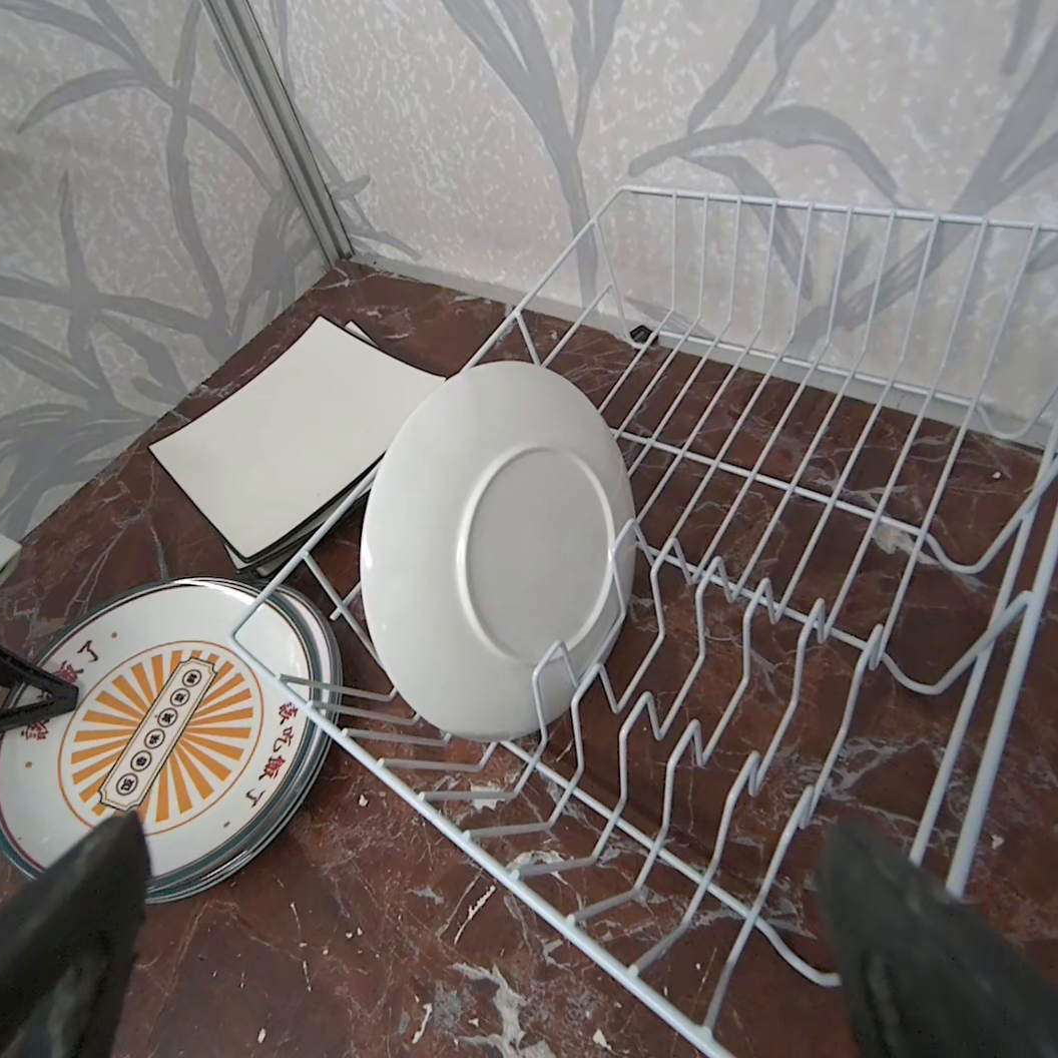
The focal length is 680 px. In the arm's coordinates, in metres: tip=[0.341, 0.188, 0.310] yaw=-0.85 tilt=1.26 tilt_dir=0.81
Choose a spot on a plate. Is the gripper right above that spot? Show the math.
Plate: pixel (500, 496)
Where the gripper would land: below the image
Error right in the image ~ -0.026 m
Error up in the image ~ 0.204 m
Image right, in the arm's axes = (cos(yaw), sin(yaw)) = (cos(-0.85), sin(-0.85)) = (0.660, -0.751)
Image up, in the arm's axes = (-sin(yaw), cos(yaw)) = (0.751, 0.660)
Move = error right * image right + error up * image up = -0.026 * (0.660, -0.751) + 0.204 * (0.751, 0.660) = (0.136, 0.154) m
Goal = tip + move = (0.341, 0.188) + (0.136, 0.154) = (0.477, 0.342) m
Length of the move = sqrt(0.136**2 + 0.154**2) = 0.205 m
Lined up (within 0.02 m)? 0.205 >= 0.02, so no
